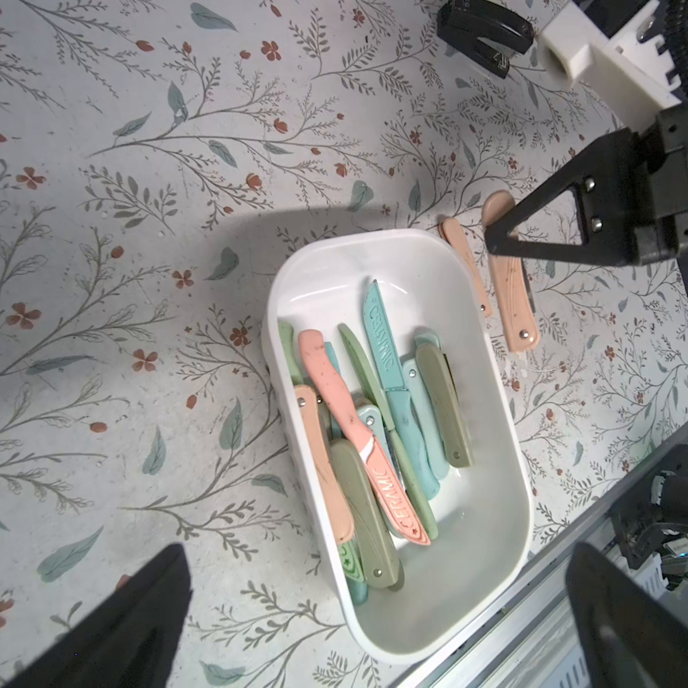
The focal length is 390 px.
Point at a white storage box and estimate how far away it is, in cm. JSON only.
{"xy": [458, 571], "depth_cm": 29.3}
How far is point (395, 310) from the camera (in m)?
0.33
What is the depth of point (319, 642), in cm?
26.4
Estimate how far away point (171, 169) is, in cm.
26.1
